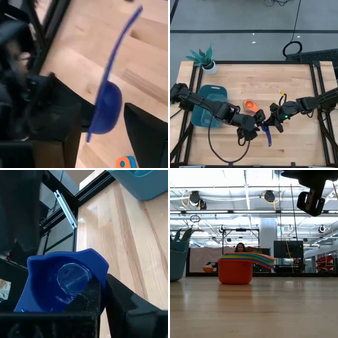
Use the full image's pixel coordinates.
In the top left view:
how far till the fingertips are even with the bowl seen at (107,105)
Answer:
0.019 meters
